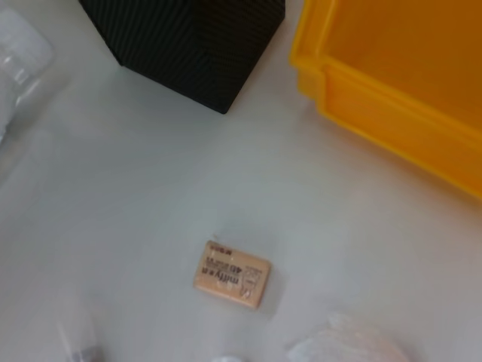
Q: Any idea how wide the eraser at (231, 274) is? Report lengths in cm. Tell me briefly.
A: The eraser at (231, 274) is roughly 2.2 centimetres across.
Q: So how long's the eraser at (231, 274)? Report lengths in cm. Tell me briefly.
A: The longest visible dimension of the eraser at (231, 274) is 3.3 centimetres.
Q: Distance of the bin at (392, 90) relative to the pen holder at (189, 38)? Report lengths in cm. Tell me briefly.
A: The distance of the pen holder at (189, 38) from the bin at (392, 90) is about 8.7 centimetres.
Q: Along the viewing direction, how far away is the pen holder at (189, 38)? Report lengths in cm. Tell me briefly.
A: Along the camera's viewing axis, the pen holder at (189, 38) is 19.7 centimetres out.
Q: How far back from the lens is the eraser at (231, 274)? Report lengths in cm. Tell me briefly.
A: Relative to the camera, the eraser at (231, 274) sits at a depth of 21.2 centimetres.
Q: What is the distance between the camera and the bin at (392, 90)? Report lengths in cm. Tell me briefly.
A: Relative to the camera, the bin at (392, 90) sits at a depth of 17.5 centimetres.
